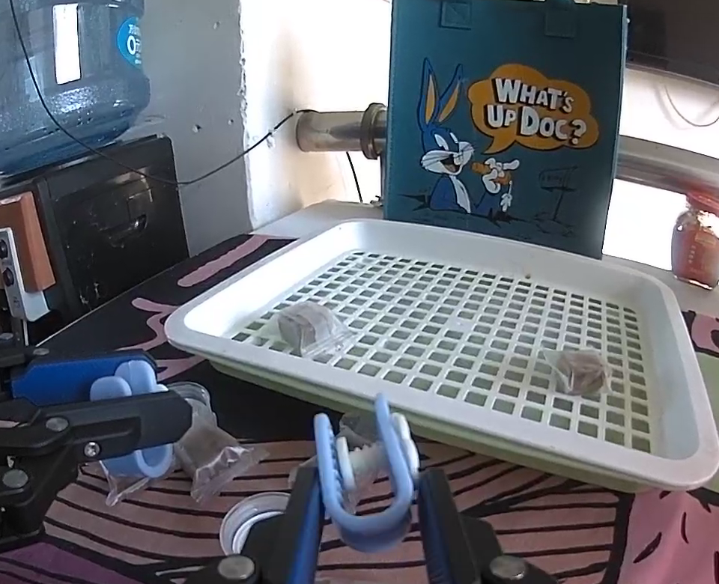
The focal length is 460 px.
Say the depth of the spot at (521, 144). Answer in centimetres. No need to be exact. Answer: I'd estimate 44 cm.
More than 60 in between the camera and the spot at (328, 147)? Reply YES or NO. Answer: NO.
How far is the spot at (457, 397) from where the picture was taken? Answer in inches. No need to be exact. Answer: Roughly 9 in from the viewpoint.
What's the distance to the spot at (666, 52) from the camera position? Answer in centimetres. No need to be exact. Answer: It's about 105 cm away.
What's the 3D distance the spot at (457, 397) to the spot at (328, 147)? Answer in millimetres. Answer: About 485 mm.
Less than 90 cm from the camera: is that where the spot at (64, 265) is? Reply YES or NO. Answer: YES.
